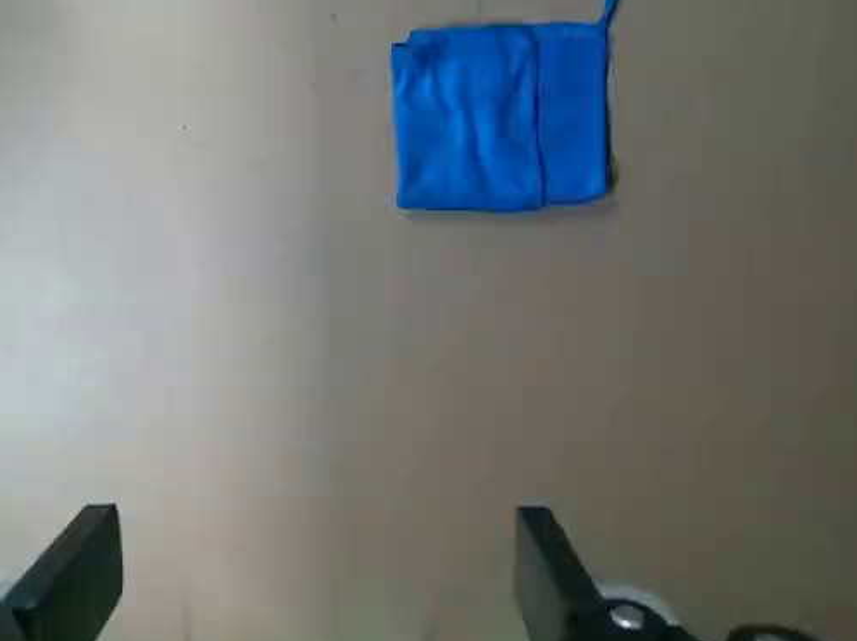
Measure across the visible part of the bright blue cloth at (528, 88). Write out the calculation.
True span ≈ 16.9 cm
Edges: (395, 94), (605, 86)
Span in the image = √((605 - 395)² + (94 - 86)²) = 210 px
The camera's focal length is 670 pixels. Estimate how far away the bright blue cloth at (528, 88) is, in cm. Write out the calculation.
Depth = focal length · true span / span in the image = 670 · 16.9 / 210 = 53.9 cm
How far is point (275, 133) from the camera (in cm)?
56.1
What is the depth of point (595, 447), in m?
0.590
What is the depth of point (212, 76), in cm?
55.6
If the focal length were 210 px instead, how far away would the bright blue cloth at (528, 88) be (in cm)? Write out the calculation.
Depth = focal length · true span / span in the image = 210 · 16.9 / 210 = 16.9 cm
